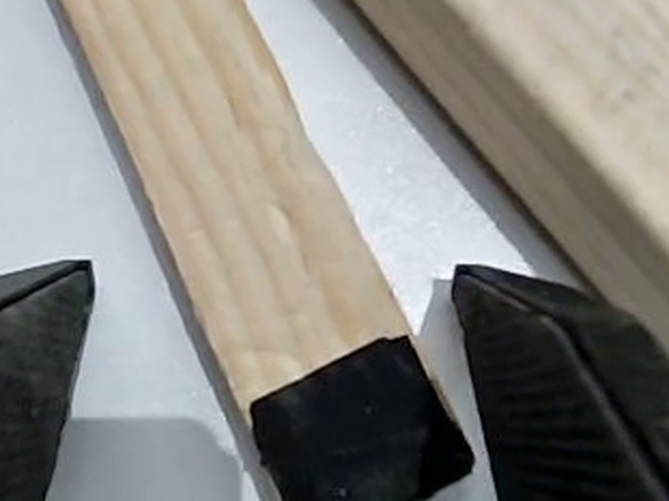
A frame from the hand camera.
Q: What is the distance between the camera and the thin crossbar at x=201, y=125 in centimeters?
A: 9.9cm
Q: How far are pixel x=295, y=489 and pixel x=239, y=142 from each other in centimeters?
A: 5.1cm
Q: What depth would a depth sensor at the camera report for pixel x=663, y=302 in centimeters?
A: 9.7cm
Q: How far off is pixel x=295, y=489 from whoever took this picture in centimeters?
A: 8.6cm
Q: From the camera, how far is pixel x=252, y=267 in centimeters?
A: 9.3cm
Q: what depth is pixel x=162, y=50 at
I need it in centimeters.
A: 10.1cm
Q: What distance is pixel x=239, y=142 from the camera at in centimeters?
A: 9.8cm
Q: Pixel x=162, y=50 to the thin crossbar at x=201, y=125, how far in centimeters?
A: 1.4cm
